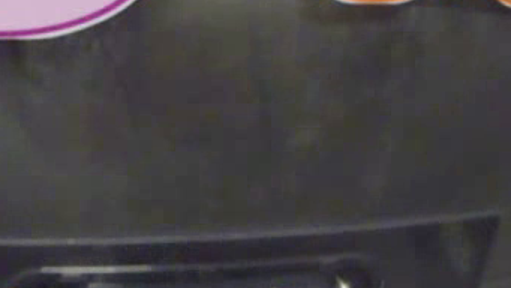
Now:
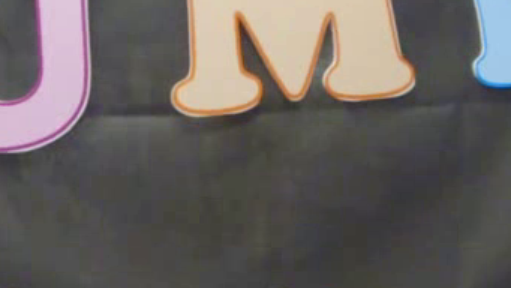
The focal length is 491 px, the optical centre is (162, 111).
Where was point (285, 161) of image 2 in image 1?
[429, 73]
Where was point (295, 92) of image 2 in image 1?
out of view
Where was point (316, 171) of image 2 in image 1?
[460, 94]
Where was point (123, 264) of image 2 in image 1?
[193, 210]
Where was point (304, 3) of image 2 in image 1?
out of view
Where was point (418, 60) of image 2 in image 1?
out of view
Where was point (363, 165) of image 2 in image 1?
[505, 91]
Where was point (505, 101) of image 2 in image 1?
out of view
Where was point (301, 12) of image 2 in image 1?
out of view
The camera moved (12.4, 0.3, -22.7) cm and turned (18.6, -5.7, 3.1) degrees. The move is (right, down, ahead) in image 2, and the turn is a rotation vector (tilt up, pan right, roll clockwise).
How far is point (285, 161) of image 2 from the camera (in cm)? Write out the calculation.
Same point in image 1: (429, 73)
Lens distortion: too large to triangulate
Depth ≈ 57.9 cm
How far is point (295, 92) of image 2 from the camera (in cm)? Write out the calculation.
Same point in image 1: out of view, so can't triangulate
Depth ≈ 57.3 cm
